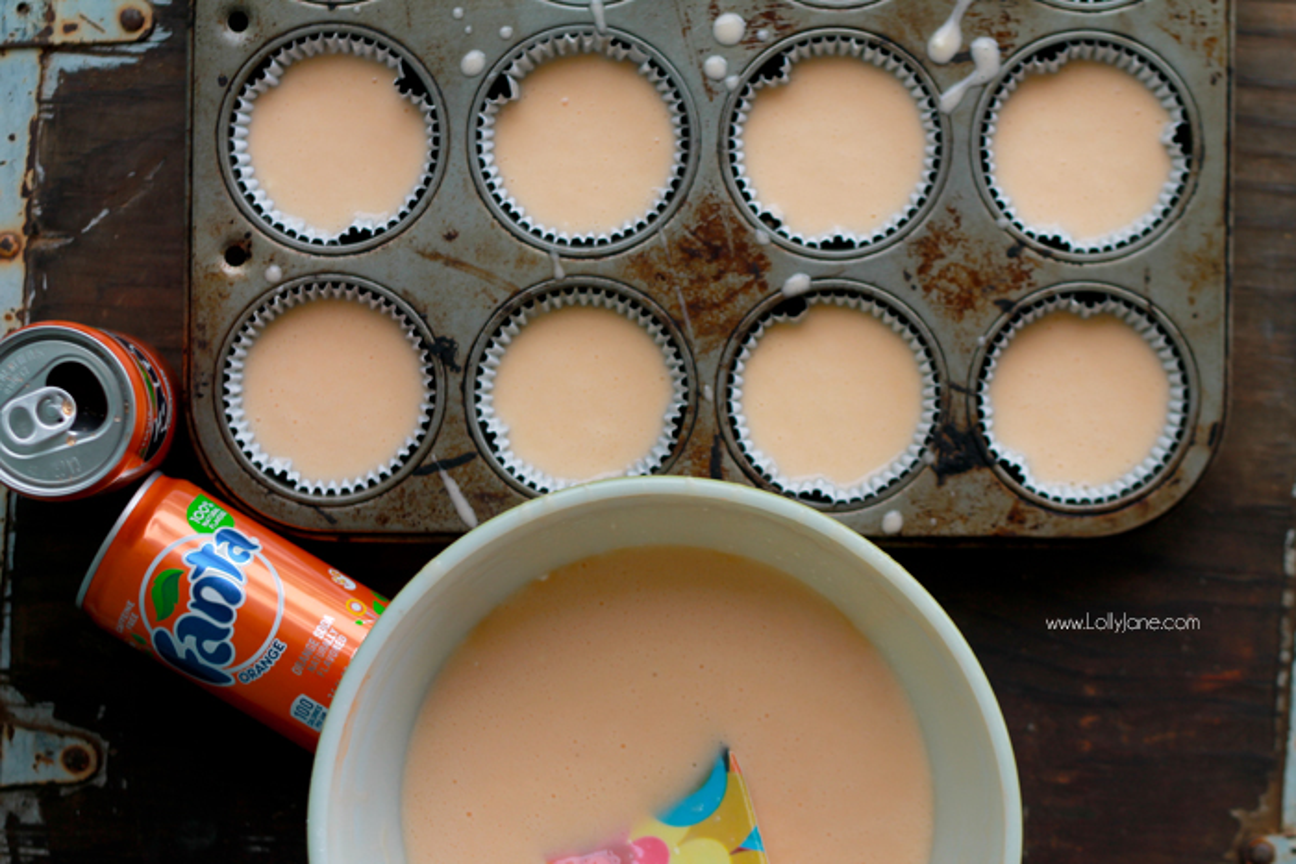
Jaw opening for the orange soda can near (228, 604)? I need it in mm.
49
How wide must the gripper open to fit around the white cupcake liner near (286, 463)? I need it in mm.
69
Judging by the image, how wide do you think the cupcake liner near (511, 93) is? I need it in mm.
70
